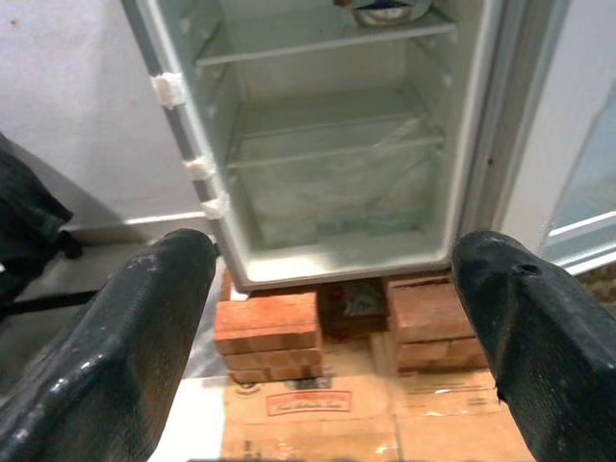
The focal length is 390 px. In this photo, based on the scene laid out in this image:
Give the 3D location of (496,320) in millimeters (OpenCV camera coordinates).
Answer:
(38, 19, 80)

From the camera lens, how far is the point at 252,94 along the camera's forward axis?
85.9cm

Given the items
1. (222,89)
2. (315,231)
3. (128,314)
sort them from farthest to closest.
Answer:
1. (315,231)
2. (222,89)
3. (128,314)

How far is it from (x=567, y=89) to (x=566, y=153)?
2.96 inches

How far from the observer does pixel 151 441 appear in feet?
0.230

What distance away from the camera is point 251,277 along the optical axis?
776 mm

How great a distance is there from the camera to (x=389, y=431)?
2.512 feet

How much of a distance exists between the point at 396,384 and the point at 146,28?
2.516ft

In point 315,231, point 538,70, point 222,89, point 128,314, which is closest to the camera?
point 128,314

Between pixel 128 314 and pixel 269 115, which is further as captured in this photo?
pixel 269 115

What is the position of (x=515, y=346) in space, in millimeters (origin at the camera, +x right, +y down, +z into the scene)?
(38, 22, 73)

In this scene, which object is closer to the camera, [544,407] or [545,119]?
[544,407]

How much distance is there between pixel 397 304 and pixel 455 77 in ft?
1.353

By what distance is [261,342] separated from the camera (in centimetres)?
75.9

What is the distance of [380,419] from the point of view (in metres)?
0.783

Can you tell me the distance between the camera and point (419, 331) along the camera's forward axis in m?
0.732

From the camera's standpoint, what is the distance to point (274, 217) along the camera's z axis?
779 mm

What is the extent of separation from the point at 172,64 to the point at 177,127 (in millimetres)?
82

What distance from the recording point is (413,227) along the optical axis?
812 mm

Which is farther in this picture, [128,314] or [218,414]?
[218,414]

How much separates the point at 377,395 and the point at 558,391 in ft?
2.708

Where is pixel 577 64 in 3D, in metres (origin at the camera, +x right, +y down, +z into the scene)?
(0.286, -0.177, 0.420)

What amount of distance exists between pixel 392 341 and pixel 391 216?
0.270 m
